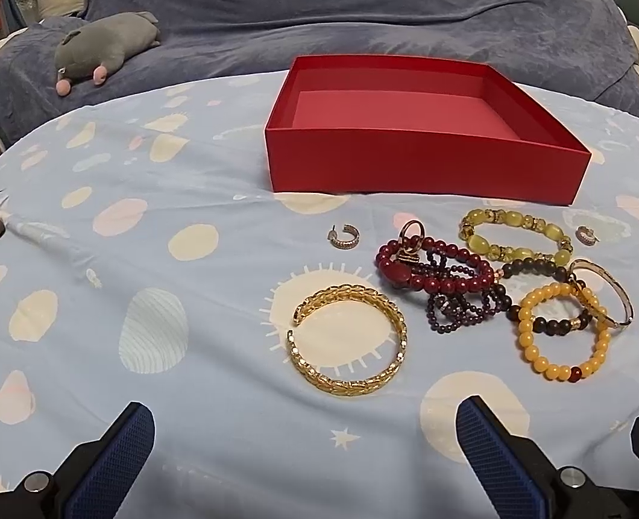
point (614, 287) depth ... 19 cm.
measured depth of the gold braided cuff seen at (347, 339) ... 17 cm.
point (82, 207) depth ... 28 cm.
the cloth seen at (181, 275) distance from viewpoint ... 21 cm.
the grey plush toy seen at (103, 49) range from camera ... 84 cm.
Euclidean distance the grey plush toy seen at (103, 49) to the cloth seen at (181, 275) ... 106 cm.
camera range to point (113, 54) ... 86 cm.
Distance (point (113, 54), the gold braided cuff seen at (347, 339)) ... 114 cm.
